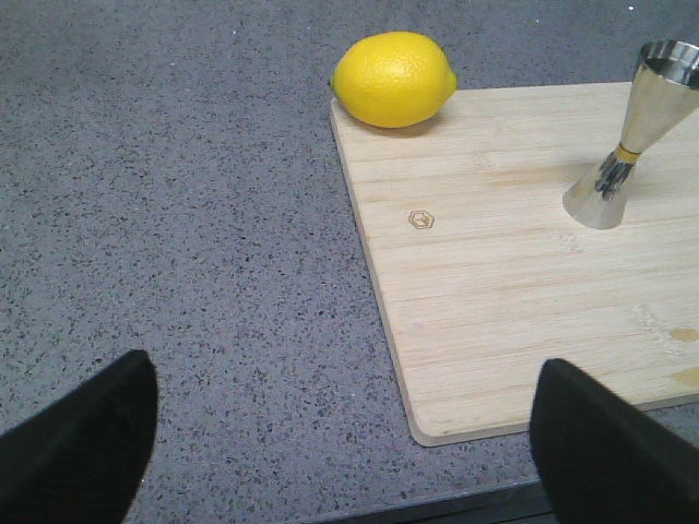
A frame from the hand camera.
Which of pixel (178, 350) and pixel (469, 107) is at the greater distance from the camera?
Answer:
The more distant is pixel (469, 107).
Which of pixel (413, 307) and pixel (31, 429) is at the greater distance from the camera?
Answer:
The more distant is pixel (413, 307).
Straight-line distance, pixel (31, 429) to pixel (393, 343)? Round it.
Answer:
Estimated: 9 in.
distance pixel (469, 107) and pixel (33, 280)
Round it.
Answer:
Roughly 13 in in a straight line.
